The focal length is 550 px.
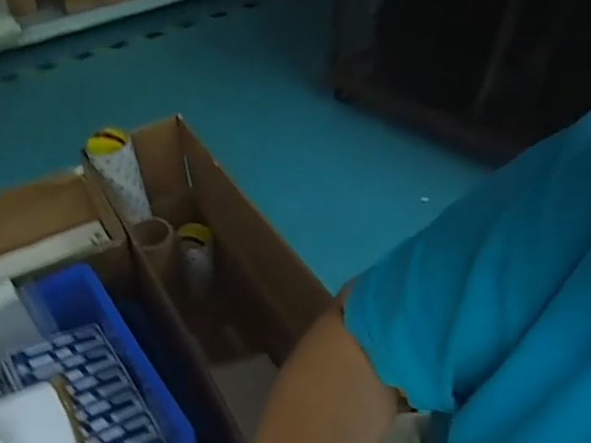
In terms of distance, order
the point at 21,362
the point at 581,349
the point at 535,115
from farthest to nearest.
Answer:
the point at 535,115 → the point at 21,362 → the point at 581,349

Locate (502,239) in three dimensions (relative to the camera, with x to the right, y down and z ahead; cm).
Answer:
(8.7, 0.9, 25.7)

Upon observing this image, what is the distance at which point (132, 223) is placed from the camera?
1.094 metres

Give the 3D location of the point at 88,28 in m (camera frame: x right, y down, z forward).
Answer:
(-0.911, -0.839, 2.320)

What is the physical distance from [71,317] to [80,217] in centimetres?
31.4

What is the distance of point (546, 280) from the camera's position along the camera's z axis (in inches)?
9.63

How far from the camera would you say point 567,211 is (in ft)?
0.756

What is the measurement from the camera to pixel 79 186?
0.993 meters

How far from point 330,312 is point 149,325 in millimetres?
610

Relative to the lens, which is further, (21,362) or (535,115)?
(535,115)

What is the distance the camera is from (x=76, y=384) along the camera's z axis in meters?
0.721

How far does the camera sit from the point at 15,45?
206.5cm

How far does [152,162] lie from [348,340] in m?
0.882

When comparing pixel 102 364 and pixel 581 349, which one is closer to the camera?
pixel 581 349

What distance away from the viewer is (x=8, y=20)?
78.61 inches

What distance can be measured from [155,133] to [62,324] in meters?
0.481

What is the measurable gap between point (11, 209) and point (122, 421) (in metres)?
0.479

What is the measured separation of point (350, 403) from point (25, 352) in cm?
58.9

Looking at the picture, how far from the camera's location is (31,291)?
0.710 meters

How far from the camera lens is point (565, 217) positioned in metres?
0.231

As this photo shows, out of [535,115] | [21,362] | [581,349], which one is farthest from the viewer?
[535,115]

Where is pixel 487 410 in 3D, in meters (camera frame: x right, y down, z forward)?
(0.093, 0.096, 0.292)

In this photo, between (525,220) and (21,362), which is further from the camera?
(21,362)
